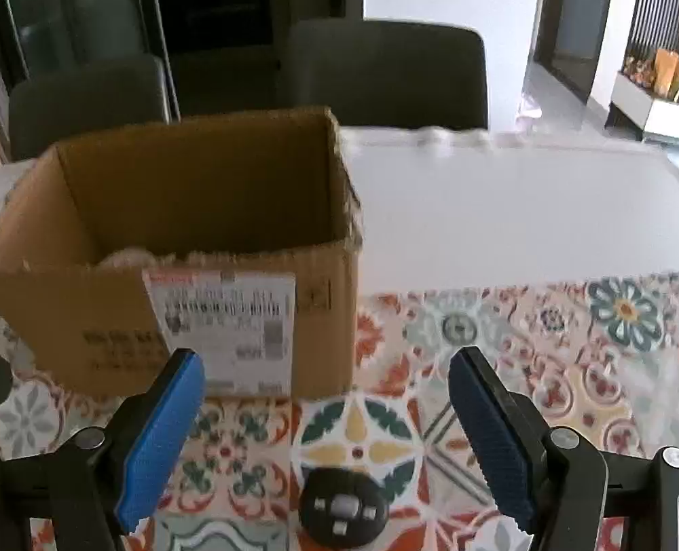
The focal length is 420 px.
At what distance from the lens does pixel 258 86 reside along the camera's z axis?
2.37m

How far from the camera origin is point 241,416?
0.951 feet

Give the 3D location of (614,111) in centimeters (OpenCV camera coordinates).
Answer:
(177.0, -100.4, 210.3)

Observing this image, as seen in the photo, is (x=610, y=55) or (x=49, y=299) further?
(x=610, y=55)

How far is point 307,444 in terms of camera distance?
0.907ft

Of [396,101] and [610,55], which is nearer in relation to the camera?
[396,101]

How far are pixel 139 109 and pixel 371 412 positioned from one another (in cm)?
56.8

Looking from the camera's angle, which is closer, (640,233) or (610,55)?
(640,233)

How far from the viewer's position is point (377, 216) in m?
0.44

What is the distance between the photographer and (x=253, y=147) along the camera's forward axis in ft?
0.97

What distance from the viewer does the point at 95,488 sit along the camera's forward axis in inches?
2.45

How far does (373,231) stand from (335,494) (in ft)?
0.88

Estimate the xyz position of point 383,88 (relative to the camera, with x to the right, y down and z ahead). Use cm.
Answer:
(8.1, -33.0, 68.8)

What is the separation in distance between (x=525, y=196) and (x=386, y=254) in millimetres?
205

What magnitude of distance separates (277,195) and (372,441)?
0.20 meters

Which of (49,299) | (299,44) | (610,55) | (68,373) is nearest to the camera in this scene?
(49,299)

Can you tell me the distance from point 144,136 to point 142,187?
49mm

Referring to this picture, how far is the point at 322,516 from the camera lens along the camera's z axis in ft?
0.72

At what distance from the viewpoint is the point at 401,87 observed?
0.69 metres

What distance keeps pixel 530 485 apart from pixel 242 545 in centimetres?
22.7

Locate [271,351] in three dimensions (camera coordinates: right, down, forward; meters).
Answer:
(-0.039, 0.044, 0.240)

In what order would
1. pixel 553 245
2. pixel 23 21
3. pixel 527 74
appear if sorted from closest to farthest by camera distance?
1. pixel 553 245
2. pixel 23 21
3. pixel 527 74

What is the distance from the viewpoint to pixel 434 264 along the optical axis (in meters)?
0.39
